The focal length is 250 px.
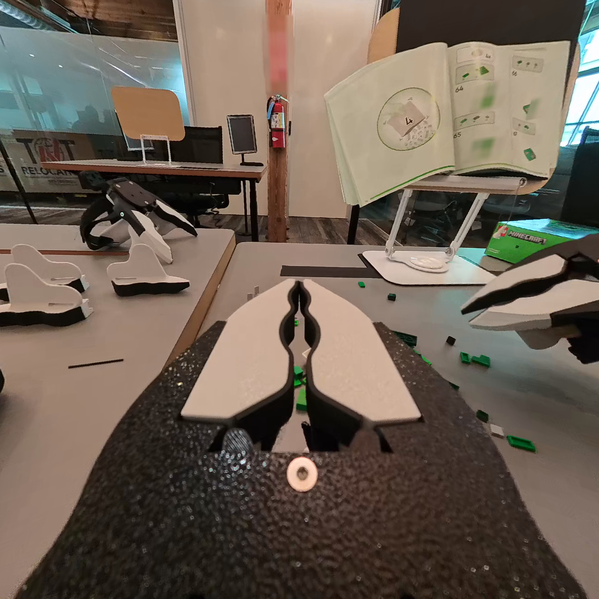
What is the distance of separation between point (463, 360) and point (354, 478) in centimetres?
28.4

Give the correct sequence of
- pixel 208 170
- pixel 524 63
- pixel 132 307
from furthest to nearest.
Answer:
pixel 208 170 > pixel 524 63 > pixel 132 307

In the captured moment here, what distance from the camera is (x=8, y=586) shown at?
10.3cm

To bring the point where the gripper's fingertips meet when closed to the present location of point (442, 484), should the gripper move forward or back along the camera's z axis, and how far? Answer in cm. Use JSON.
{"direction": "back", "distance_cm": 9.6}

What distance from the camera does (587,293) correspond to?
7.60 inches

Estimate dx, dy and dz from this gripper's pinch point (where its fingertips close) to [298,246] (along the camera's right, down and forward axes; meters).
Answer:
(-0.003, -0.114, 0.443)

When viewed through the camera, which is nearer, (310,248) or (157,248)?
(157,248)

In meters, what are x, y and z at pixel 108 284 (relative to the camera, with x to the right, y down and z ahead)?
(-0.247, -0.019, 0.326)

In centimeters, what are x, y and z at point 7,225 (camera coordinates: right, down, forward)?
(-60.4, -15.3, 52.0)

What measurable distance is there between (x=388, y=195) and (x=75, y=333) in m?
4.195

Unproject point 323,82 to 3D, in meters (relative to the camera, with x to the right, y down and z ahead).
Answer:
(0.287, -2.639, 3.061)

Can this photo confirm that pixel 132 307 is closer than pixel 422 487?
No

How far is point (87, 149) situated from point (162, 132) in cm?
294.9

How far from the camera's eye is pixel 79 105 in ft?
10.046

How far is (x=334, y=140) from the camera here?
1.340 feet

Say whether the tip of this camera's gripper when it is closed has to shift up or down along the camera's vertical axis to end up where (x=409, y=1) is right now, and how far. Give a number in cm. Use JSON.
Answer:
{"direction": "up", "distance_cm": 40.7}

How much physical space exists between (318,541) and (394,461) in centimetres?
2.0

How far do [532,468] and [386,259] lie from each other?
1.335 ft

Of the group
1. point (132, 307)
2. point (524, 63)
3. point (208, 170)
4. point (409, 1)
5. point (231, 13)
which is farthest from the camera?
point (231, 13)

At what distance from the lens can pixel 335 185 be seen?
12.047ft

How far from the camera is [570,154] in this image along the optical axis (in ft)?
10.258

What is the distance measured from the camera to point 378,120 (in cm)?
37.0

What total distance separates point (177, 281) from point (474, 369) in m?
0.352

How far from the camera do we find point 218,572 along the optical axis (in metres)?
0.038

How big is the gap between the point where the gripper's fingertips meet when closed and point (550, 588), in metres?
0.124

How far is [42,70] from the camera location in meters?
2.874
